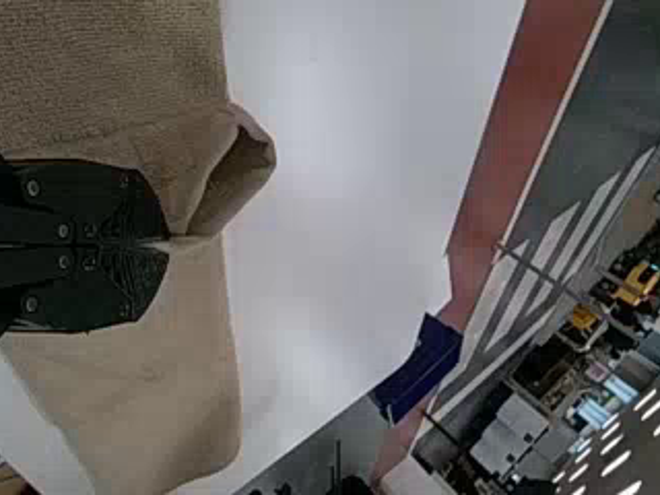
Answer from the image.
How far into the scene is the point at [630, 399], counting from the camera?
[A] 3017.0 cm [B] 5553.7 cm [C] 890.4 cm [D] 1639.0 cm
[C]
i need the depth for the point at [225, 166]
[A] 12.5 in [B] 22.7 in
[A]
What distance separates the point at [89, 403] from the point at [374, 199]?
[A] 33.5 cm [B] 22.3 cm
[A]
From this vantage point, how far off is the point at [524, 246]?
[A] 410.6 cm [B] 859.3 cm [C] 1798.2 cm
[A]
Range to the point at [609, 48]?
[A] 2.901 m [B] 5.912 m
[A]
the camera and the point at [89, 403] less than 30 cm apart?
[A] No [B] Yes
[A]
